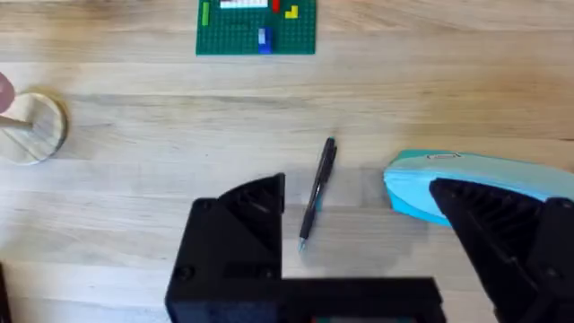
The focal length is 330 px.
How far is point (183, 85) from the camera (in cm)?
44.0
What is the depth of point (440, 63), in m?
0.415
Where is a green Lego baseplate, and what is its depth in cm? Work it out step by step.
Position in the image: (256, 26)
Edges: (196, 27), (316, 27)
Size in the image = 316 − 196 = 120 px
True size ≈ 16.2 cm
Depth = focal length × true size ÷ size in the image = 330 × 16.2 ÷ 120 = 44.5 cm
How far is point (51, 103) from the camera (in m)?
0.448
